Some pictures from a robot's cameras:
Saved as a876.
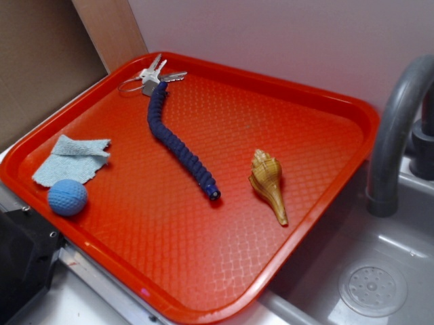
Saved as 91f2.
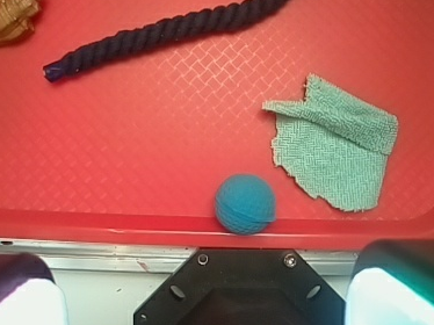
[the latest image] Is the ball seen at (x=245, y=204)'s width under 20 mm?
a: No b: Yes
a: No

